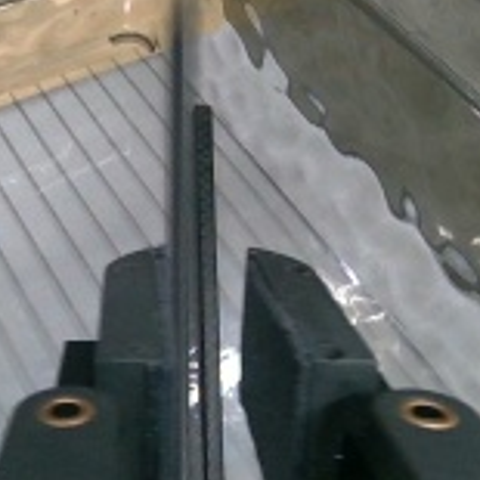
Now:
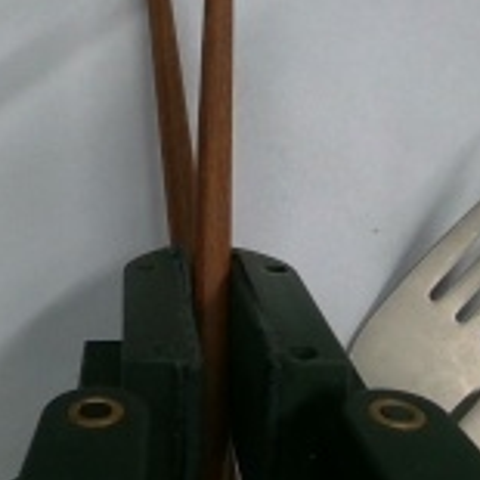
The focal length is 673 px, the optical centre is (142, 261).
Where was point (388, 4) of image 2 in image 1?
out of view
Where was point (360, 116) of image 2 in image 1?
out of view
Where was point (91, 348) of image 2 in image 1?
on the gripper
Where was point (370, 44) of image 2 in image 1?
out of view
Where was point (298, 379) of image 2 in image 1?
on the gripper
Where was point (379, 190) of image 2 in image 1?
out of view
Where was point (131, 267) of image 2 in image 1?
on the gripper
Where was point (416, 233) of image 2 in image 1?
out of view
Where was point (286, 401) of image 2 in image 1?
on the gripper
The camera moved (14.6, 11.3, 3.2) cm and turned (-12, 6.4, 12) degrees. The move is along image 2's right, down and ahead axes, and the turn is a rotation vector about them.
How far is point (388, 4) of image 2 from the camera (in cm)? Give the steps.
Match in image 1: out of view, so can't triangulate
Estimated depth ≈ 14.5 cm
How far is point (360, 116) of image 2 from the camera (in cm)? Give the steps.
Match in image 1: out of view, so can't triangulate
Estimated depth ≈ 13.4 cm
